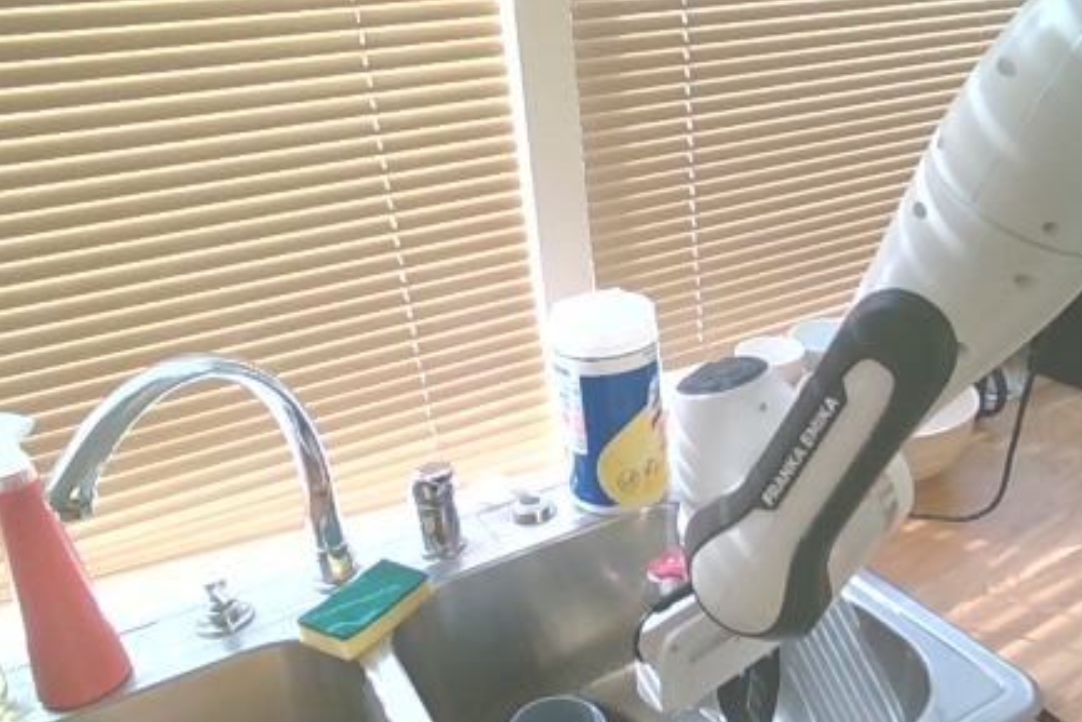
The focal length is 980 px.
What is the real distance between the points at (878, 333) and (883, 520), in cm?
18.8
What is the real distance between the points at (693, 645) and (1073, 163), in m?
0.456
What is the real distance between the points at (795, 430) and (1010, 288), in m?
0.136
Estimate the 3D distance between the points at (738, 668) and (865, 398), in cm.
35.0
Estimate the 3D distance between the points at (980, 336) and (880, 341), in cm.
5.0
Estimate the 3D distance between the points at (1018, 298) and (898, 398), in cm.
7.7
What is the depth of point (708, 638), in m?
0.753
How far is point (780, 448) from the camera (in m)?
0.555
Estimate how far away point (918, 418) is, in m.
0.517
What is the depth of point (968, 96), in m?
0.478
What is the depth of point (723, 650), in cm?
76.4
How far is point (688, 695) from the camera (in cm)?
75.1
